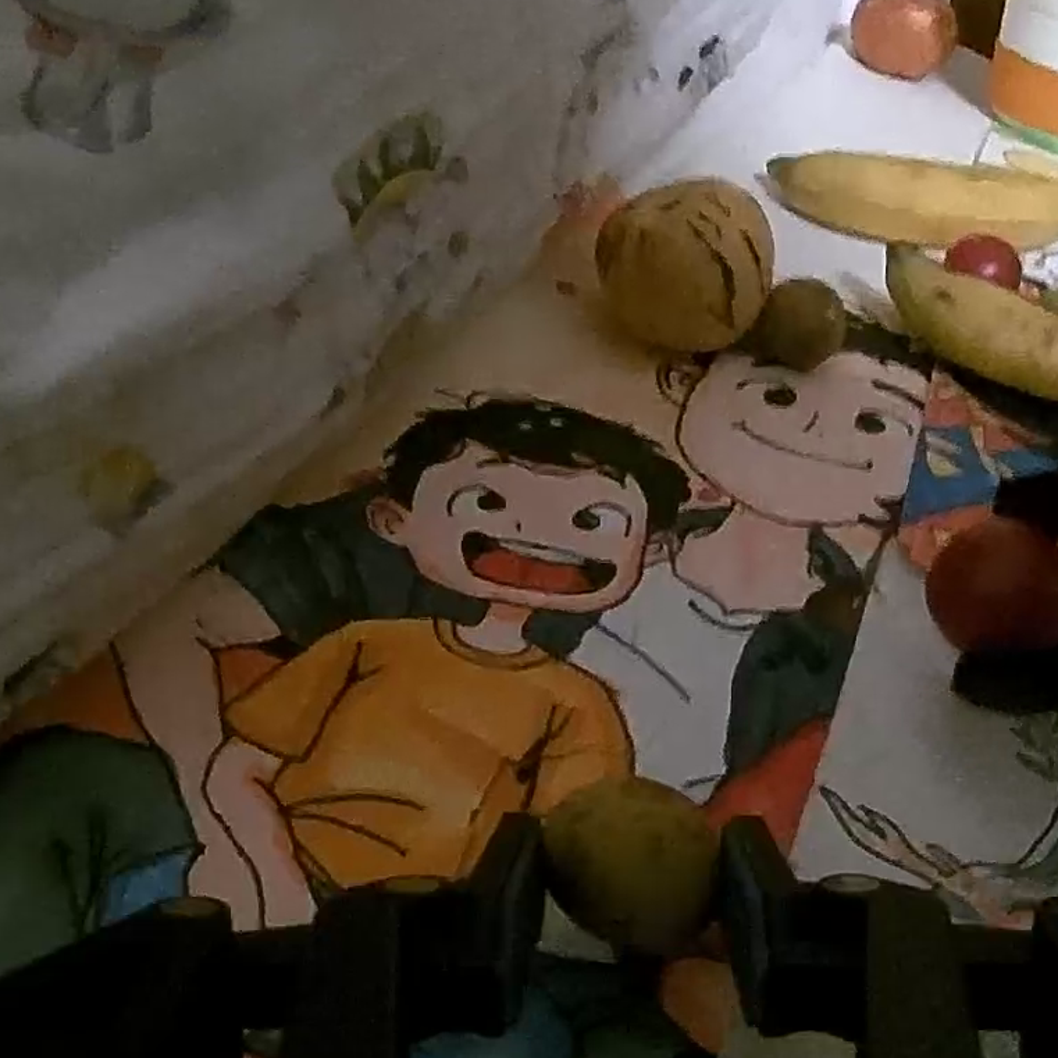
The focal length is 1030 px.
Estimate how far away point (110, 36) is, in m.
0.114
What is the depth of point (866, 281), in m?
0.363
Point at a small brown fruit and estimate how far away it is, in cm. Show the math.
Pixel: (802, 321)
Edges: (780, 366), (825, 284)
Span in the image = √((825 − 780)² + (366 − 284)²) = 94 px
Real span ≈ 2.9 cm
Depth = focal length × real span ÷ span in the image = 1030 × 2.9 ÷ 94 = 31.8 cm
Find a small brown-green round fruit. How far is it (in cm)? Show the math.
Pixel: (631, 868)
Edges: (611, 946), (639, 777)
Span in the image = √((639 − 611)² + (946 − 777)²) = 171 px
Real span ≈ 2.5 cm
Depth = focal length × real span ÷ span in the image = 1030 × 2.5 ÷ 171 = 15.1 cm
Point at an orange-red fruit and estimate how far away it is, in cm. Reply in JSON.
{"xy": [902, 29], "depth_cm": 53.7}
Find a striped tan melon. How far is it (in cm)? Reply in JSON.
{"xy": [684, 263], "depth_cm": 27.9}
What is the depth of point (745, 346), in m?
0.322
